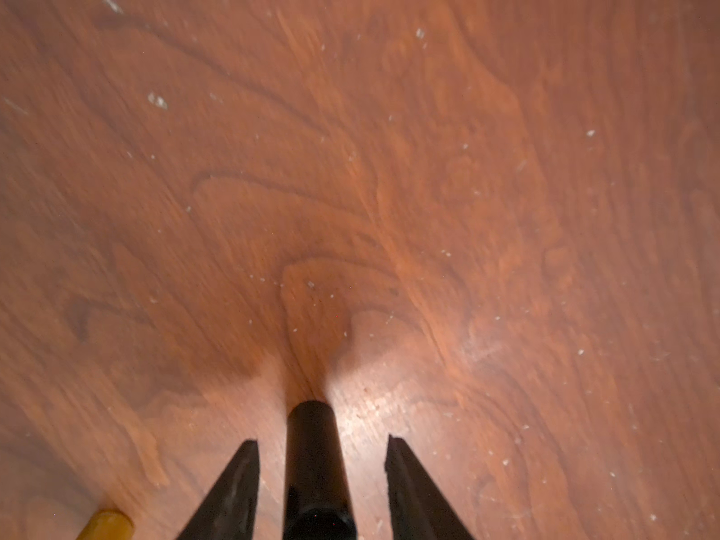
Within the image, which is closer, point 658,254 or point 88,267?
point 88,267

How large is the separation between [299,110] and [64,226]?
0.090 meters

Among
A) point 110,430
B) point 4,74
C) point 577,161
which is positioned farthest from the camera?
point 577,161

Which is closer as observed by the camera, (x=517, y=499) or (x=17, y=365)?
(x=17, y=365)

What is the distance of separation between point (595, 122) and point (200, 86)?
144 mm

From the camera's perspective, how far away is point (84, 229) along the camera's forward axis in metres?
0.095

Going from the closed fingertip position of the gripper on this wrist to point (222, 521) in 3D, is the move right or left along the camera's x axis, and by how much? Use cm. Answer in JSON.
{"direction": "left", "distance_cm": 1.7}

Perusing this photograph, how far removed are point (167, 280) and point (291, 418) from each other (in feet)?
0.222

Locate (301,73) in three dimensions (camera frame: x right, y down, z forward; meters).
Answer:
(-0.021, -0.063, 0.103)

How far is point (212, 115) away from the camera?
0.099 m

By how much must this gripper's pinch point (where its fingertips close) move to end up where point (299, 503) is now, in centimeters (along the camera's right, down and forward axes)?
(-0.5, 0.4, -1.7)

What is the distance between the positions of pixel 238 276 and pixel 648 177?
16.4cm

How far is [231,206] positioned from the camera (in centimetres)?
10.4

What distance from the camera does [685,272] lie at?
14.5cm

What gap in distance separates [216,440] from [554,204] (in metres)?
0.160

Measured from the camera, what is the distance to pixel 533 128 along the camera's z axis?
4.81 inches

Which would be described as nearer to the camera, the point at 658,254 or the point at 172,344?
the point at 172,344

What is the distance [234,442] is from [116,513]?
0.184 ft

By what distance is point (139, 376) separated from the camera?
106mm

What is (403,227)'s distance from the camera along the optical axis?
11.8 cm

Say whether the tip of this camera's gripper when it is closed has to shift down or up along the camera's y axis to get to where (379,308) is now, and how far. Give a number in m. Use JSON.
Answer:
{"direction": "up", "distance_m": 0.039}

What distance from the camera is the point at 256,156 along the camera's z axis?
0.340ft

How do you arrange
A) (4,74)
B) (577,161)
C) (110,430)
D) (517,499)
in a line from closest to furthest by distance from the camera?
(4,74) < (110,430) < (577,161) < (517,499)

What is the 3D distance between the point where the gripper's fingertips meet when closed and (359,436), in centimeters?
3.7

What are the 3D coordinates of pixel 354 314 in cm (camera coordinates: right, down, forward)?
(-0.3, 1.6, 11.9)

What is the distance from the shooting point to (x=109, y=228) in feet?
0.318

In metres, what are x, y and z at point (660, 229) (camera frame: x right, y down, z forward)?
(0.121, -0.015, 0.140)
